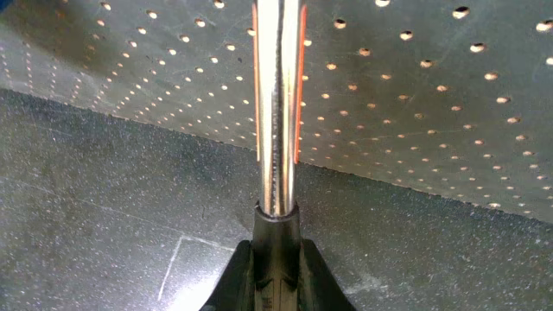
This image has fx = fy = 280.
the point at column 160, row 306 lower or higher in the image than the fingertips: lower
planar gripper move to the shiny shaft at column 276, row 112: 0 millimetres to the right, then 52 millimetres up
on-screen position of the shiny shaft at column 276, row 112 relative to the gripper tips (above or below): above
